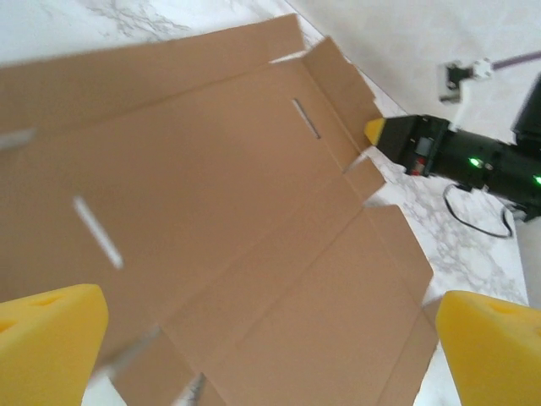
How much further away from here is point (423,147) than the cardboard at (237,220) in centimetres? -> around 5.5 cm
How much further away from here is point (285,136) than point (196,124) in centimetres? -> around 7.4 cm
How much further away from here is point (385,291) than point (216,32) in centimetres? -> around 5.9 cm
